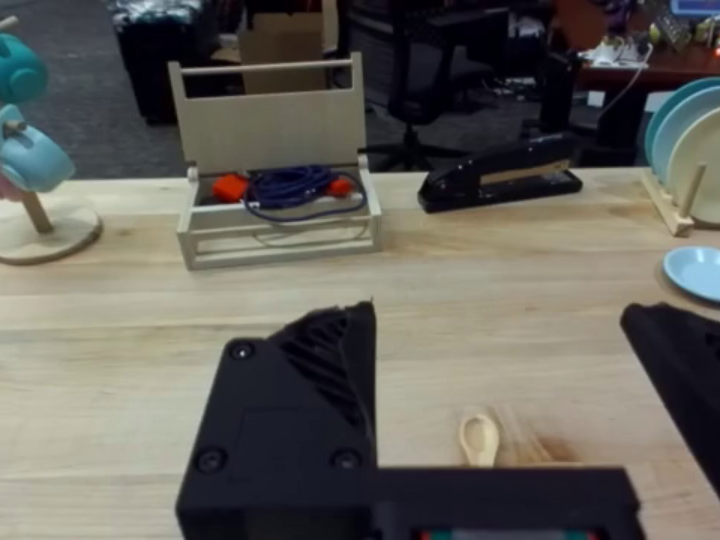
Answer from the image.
In this image, which is closer: the pale wooden utensil located at 479,440 or the spot at pixel 494,368? The pale wooden utensil located at 479,440
How far are the spot at pixel 86,462 and the pale wooden utensil located at 479,440 from each other in inches? A rough figure will do. Say it as you would aloud. Ten inches
Depth of the spot at pixel 86,462 from the viewer in inches? A rough figure will do. Say it as you would aloud. Fourteen inches
Measure the straight-line distance from the spot at pixel 380,164 to the spot at pixel 147,236. In inches, please. A rough figure will do. Say it as you would aloud. Seventy-seven inches
How far are the spot at pixel 494,368 and the spot at pixel 521,107 from each other in inches? A rough figure will do. Say it as you would aloud. One hundred twenty-three inches
Which one is more distant from the lens: the spot at pixel 147,236 or the spot at pixel 380,164? The spot at pixel 380,164
the depth at the spot at pixel 237,279 in inches? A rough figure will do. Say it as you would aloud. Twenty inches
